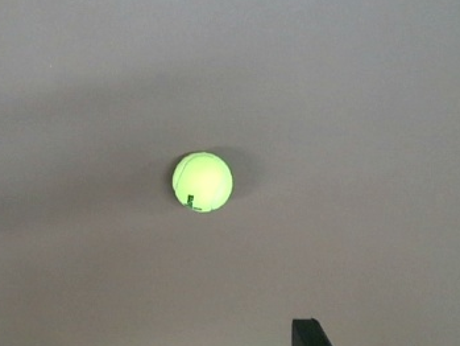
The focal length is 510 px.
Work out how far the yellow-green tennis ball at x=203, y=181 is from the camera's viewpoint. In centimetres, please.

It's 55.4 centimetres away.

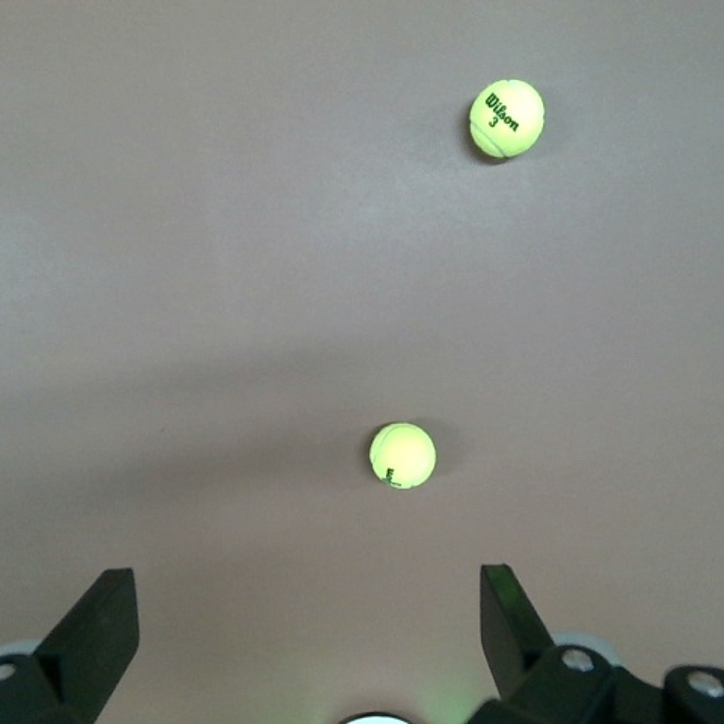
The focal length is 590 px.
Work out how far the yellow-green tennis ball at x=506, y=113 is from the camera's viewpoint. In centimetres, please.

It's 52.2 centimetres away.

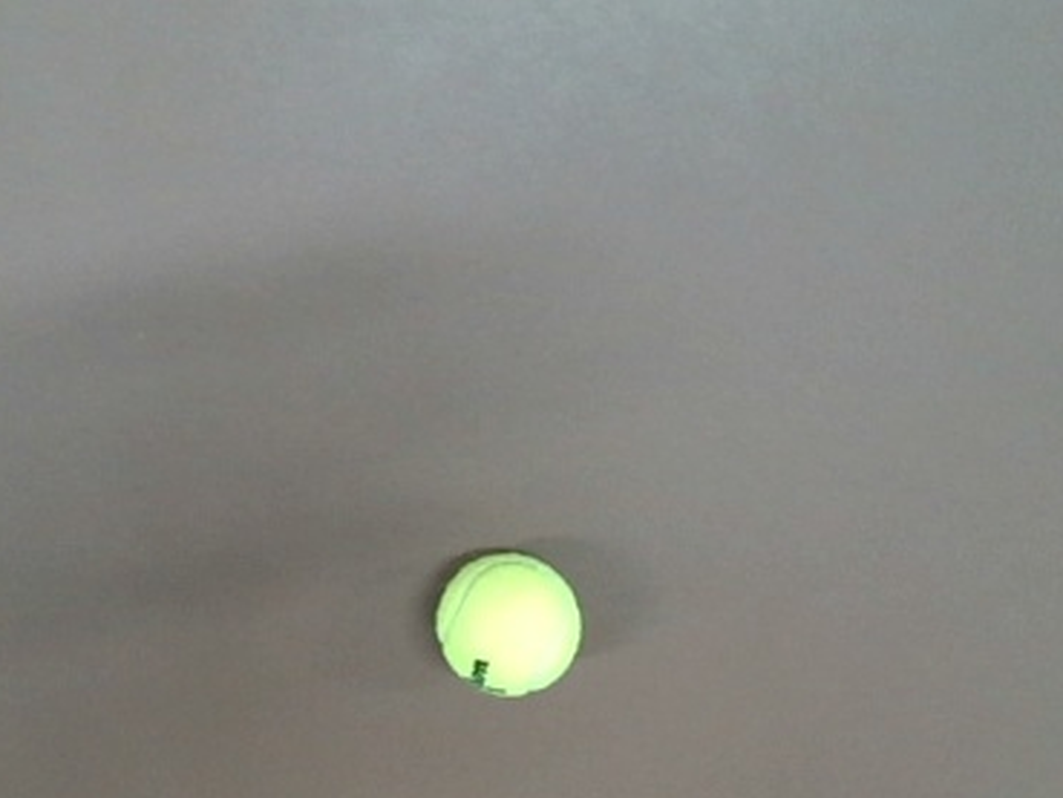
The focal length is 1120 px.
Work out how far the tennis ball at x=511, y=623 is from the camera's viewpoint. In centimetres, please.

It's 50.2 centimetres away.

